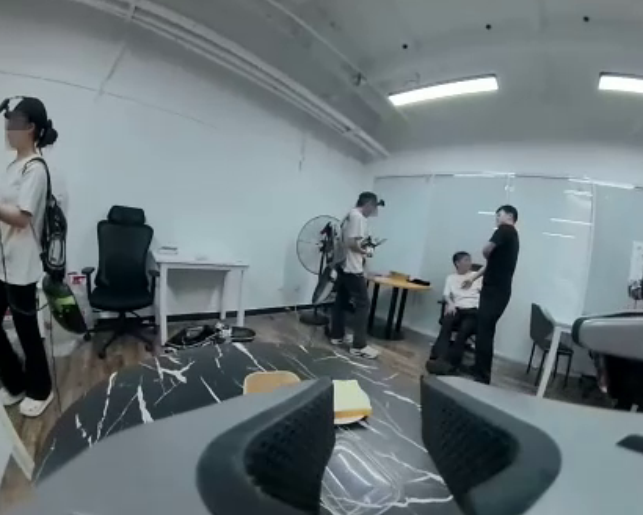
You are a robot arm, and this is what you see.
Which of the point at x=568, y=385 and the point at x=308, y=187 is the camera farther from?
The point at x=308, y=187
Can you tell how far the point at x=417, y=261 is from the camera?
3.18 m
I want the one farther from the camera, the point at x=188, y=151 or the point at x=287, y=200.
The point at x=287, y=200
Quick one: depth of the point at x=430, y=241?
3.07 m
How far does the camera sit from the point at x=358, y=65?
2.85 m
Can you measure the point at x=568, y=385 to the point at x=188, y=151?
4.61 m
